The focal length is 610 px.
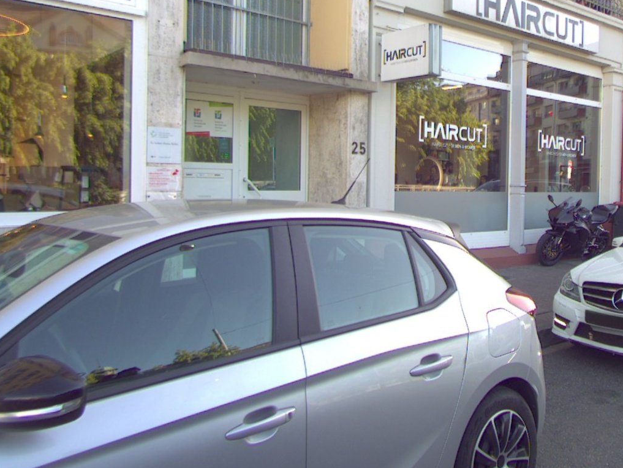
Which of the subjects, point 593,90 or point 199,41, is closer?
point 199,41

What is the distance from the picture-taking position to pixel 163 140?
20.7 ft

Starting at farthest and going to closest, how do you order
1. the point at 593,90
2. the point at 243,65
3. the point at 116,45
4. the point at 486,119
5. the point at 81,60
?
the point at 593,90 > the point at 486,119 > the point at 81,60 > the point at 116,45 > the point at 243,65

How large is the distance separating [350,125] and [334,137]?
0.34 metres

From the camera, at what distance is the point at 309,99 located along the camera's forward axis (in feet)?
27.2

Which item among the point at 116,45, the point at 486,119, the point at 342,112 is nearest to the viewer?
the point at 116,45

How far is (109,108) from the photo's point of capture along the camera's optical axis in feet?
24.3

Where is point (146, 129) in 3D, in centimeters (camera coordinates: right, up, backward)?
(-163, 102, -624)

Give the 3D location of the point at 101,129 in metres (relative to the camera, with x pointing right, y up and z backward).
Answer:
(-2.49, 1.21, -7.57)

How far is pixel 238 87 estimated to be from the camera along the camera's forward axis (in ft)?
25.2

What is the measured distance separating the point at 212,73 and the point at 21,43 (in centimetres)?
560

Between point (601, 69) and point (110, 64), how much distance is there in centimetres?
902

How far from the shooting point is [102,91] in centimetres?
757

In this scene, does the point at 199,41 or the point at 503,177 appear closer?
the point at 199,41

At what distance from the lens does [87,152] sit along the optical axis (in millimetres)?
8154

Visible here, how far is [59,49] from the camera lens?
363 inches

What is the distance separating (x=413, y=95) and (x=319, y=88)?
25.6 ft

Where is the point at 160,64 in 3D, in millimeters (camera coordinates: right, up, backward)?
(-1498, 1640, -6205)

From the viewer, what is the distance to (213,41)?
7.40 metres

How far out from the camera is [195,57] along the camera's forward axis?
6171mm

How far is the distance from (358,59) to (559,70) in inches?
270

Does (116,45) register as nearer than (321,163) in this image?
Yes

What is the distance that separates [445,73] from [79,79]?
200 inches
